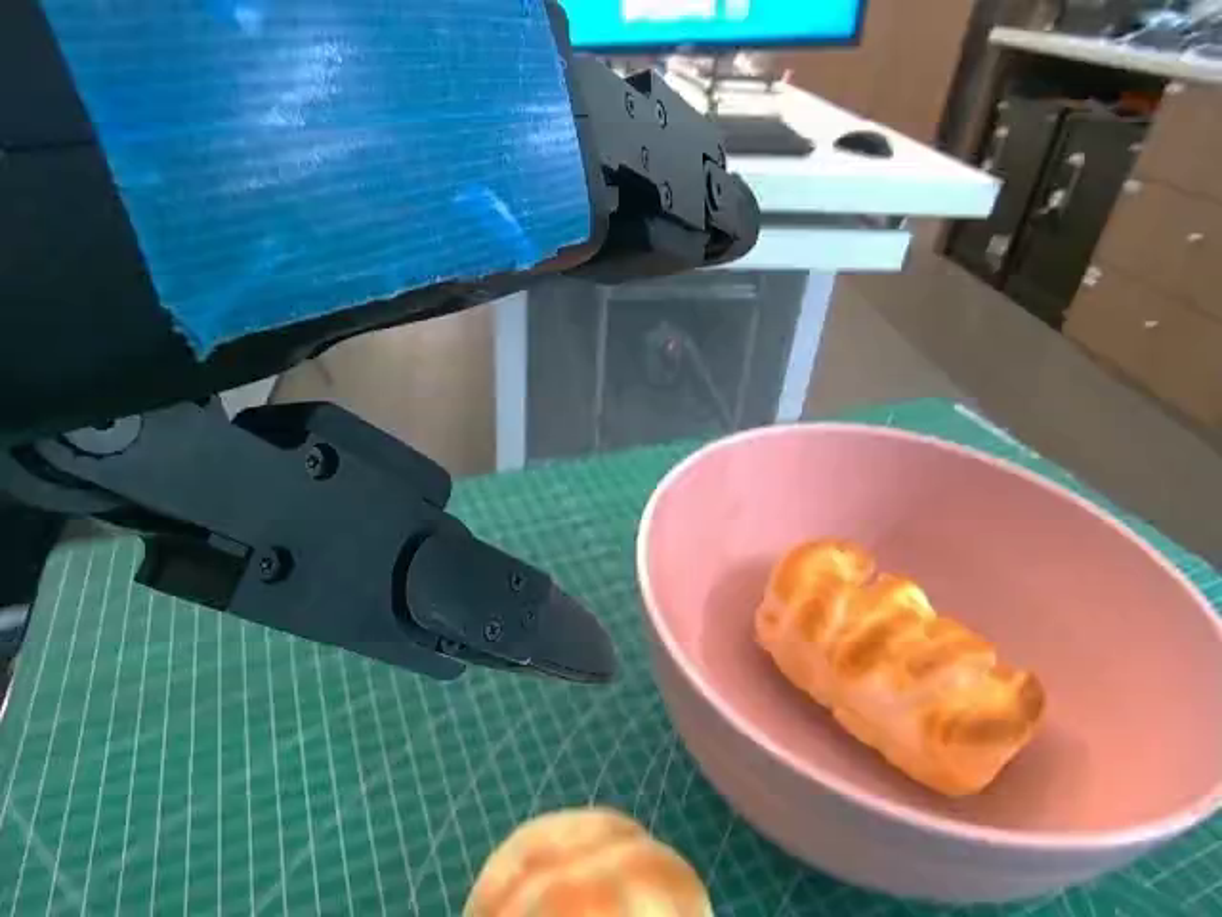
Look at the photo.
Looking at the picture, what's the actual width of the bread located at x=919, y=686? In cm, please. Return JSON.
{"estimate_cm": 5.9}

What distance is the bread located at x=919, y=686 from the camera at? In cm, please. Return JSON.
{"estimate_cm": 27.0}

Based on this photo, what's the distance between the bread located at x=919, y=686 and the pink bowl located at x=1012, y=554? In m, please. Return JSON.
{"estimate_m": 0.087}

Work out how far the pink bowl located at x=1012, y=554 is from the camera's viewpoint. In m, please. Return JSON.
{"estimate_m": 0.317}

